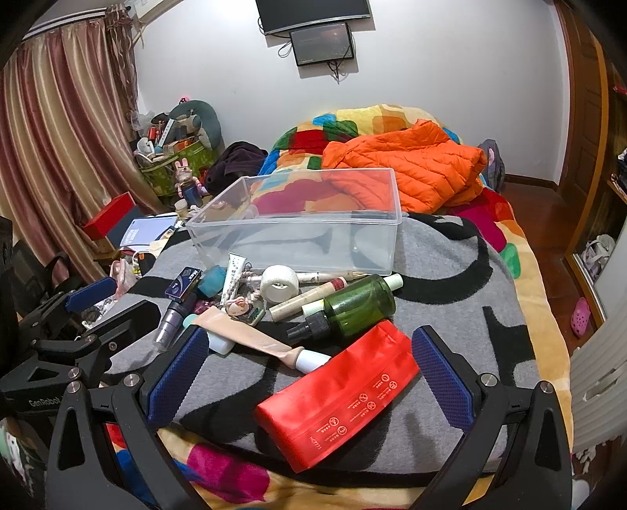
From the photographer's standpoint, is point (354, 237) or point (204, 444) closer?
point (204, 444)

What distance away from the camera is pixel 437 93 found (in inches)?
48.01

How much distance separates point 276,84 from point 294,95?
163 mm

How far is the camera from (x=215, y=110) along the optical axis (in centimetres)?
158.2

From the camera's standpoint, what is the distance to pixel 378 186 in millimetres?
347

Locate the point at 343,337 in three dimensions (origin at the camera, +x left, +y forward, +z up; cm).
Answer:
(-2.8, 18.7, -6.2)

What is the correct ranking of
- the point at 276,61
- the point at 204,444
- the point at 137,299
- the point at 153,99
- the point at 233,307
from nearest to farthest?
the point at 204,444
the point at 233,307
the point at 137,299
the point at 276,61
the point at 153,99

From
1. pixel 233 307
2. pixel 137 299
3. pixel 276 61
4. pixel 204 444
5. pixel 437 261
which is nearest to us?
pixel 204 444

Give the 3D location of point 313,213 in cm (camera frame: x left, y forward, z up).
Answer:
(-0.8, 39.8, 7.8)

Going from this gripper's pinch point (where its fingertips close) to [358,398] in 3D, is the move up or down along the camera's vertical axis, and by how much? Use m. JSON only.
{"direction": "down", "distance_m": 0.055}

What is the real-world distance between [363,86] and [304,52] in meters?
0.47

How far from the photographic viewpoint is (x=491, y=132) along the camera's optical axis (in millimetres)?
1266

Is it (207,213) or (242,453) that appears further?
(207,213)

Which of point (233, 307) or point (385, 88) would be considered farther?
point (385, 88)

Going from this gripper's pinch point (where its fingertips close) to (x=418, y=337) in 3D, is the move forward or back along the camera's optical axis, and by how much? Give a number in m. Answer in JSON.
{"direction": "back", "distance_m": 0.030}

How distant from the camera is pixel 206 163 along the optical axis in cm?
168.7

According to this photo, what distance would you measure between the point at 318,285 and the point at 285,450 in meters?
0.17

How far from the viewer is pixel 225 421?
15.4 cm

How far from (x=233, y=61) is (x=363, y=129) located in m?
1.33

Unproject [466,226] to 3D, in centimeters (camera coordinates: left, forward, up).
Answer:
(-24.0, 31.0, 5.2)

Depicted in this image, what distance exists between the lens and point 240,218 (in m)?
0.40

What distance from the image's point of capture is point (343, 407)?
134mm

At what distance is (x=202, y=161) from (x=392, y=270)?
6.043 ft

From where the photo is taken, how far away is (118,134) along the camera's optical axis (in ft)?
4.27

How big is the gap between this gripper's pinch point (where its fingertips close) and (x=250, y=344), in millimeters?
84

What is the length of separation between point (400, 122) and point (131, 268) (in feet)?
3.78

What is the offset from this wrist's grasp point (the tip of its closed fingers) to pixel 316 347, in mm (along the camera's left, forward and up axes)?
(-6, 71, -39)
